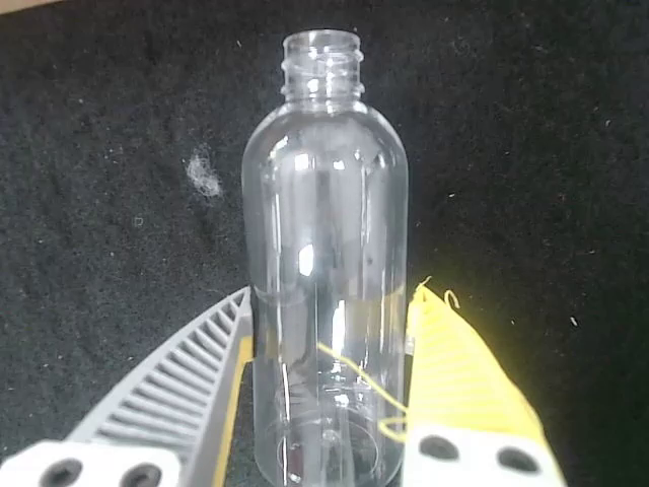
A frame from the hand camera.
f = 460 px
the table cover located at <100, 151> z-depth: 6 inches
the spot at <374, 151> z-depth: 4 inches
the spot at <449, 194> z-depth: 6 inches
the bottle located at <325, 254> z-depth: 4 inches
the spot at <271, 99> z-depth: 6 inches
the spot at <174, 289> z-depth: 6 inches
